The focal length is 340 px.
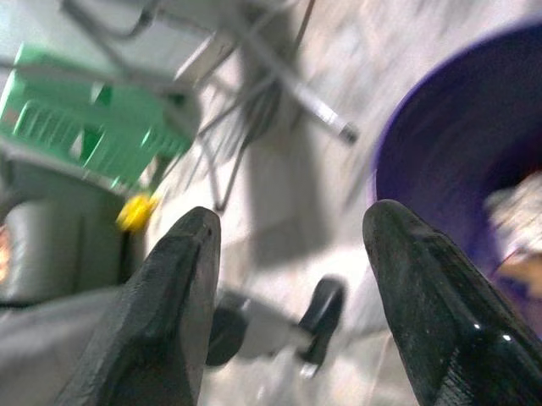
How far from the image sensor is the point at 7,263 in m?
1.131

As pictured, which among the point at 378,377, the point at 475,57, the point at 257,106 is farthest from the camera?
the point at 257,106

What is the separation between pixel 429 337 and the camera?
0.065 metres

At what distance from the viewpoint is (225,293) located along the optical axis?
49.0 centimetres

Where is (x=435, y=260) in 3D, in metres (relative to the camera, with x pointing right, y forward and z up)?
(0.032, 0.067, -0.012)

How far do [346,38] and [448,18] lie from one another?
251 millimetres

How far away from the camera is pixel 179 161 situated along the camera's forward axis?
1403mm

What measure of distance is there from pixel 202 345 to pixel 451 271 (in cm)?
5.3

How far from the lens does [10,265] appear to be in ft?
3.696

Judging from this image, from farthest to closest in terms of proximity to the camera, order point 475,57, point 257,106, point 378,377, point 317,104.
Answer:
point 257,106 → point 317,104 → point 378,377 → point 475,57

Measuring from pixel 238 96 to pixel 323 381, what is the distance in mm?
907

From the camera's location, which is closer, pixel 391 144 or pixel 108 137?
pixel 391 144

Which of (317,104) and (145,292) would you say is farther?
(317,104)

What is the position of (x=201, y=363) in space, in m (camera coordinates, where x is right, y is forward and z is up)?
(-0.015, 0.075, -0.036)

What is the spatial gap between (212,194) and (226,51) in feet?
1.509

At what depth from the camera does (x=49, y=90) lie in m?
1.115

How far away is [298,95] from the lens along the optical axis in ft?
2.733

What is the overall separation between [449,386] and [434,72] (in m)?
0.361

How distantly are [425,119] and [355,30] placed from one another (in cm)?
60.5

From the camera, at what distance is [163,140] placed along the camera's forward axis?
51.64 inches

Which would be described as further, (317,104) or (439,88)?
(317,104)

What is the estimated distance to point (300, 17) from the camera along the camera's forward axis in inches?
41.14

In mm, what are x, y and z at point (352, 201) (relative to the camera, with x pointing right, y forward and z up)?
(184, 776, -4)
